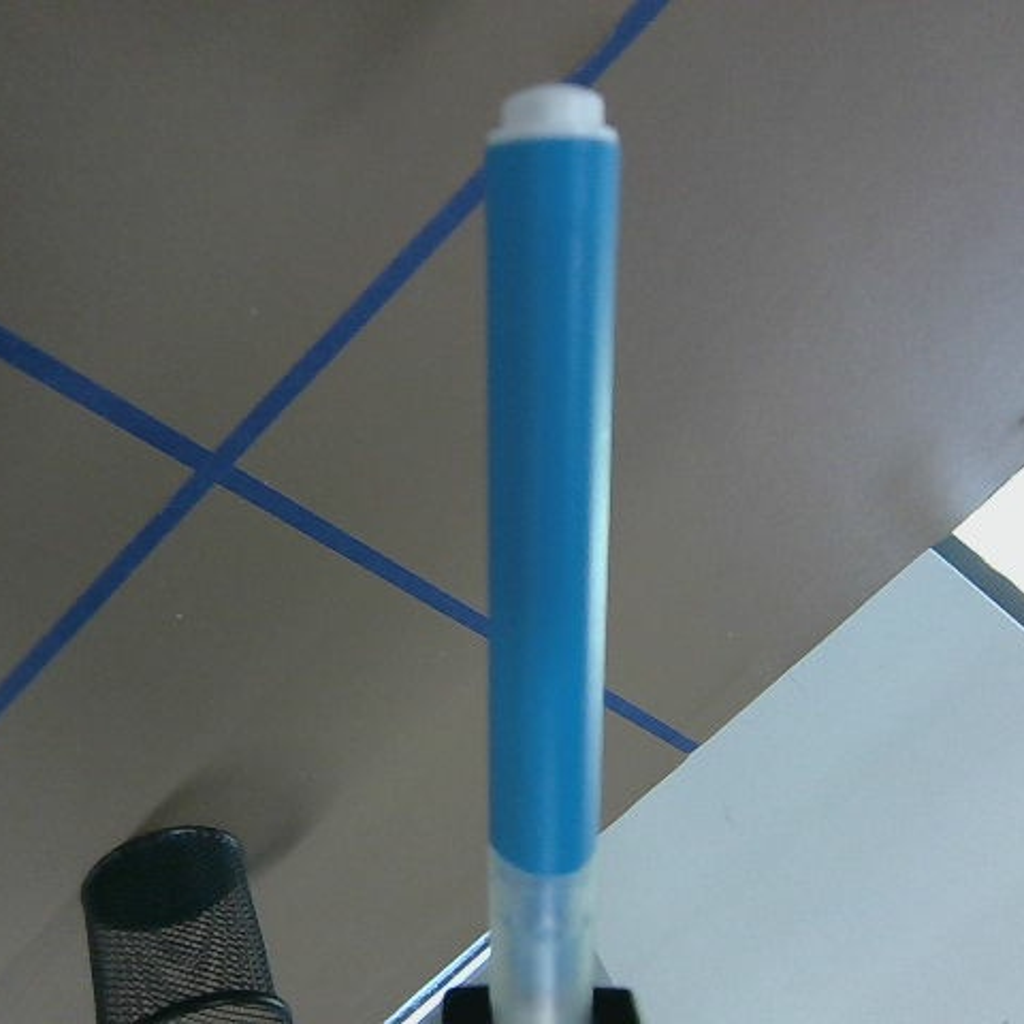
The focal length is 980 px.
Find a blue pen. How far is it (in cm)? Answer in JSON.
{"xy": [553, 148], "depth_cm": 9.0}
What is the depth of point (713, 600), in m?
0.563
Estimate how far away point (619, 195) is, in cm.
38.4
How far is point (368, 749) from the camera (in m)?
0.525
